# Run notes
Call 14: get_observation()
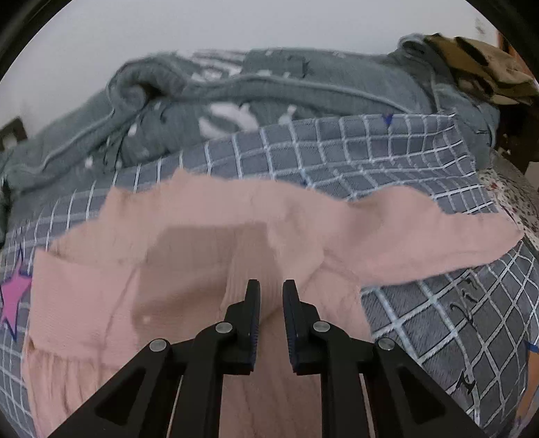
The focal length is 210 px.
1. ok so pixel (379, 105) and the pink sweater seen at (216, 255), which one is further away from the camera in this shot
Pixel (379, 105).
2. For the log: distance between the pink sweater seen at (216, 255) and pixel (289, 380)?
Roughly 12.2 cm.
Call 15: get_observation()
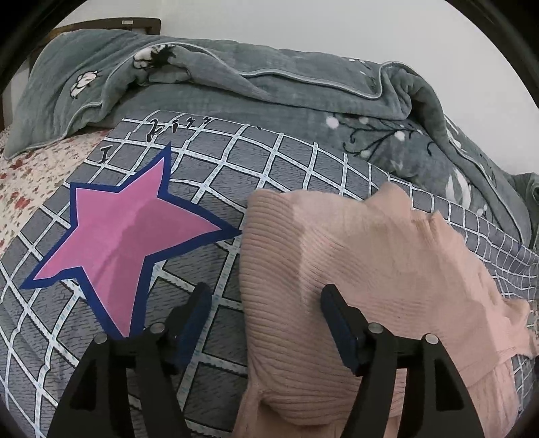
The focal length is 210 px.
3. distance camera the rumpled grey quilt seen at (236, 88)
Roughly 22.9 cm.
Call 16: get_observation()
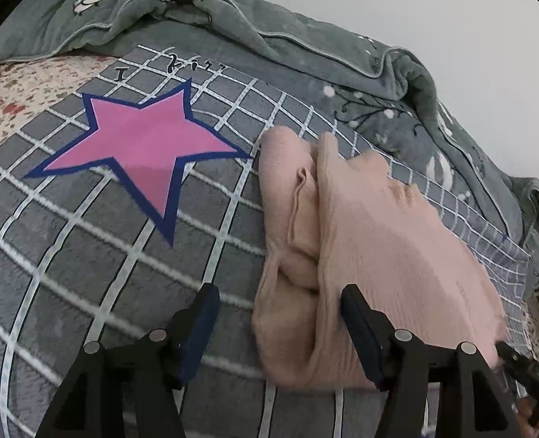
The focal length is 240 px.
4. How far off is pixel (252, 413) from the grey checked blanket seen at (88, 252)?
Roughly 10.9 cm.
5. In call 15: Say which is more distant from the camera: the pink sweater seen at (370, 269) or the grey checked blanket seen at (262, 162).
The grey checked blanket.
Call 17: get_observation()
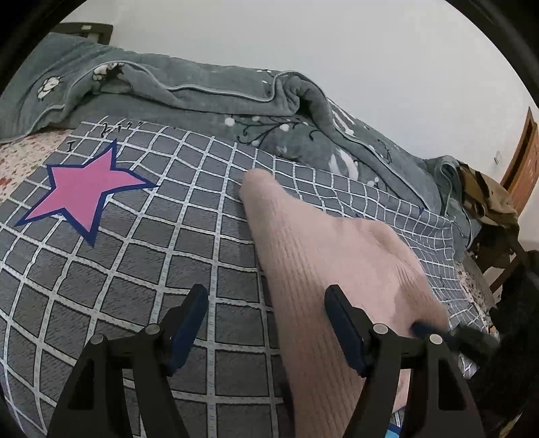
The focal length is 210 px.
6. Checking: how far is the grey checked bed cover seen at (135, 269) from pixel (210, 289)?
Roughly 6.5 cm.
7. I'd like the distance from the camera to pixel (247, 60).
Roughly 56.2 cm.
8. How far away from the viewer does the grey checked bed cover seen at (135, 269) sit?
Roughly 14.0 cm.
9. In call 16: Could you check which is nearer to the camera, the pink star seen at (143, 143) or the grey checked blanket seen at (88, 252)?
The grey checked blanket.
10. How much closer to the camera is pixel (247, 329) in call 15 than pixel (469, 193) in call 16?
29.6 cm.
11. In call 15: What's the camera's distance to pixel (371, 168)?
Roughly 25.1 cm.
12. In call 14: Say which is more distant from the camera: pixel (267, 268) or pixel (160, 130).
Pixel (160, 130).
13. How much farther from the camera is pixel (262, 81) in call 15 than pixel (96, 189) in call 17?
5.7 cm.
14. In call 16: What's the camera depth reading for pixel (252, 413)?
Roughly 8.2 cm.
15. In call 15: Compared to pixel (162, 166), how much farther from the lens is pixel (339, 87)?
Roughly 6.4 cm.
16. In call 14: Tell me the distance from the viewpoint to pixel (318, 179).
Roughly 27.8 cm.
